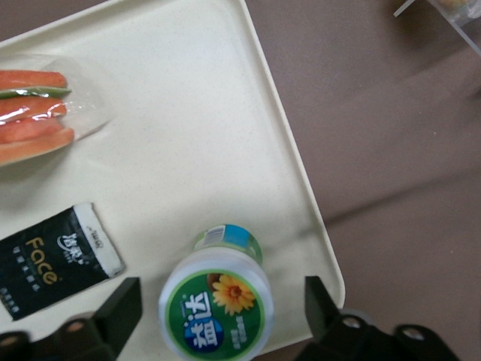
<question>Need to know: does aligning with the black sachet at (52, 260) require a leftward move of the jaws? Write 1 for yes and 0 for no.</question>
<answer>1</answer>
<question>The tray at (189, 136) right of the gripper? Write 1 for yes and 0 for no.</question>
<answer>0</answer>
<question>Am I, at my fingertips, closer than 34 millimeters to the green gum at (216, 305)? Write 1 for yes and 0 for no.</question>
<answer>1</answer>
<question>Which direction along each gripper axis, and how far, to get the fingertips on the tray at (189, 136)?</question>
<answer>left by 30 millimeters, up by 78 millimeters, forward by 63 millimeters</answer>
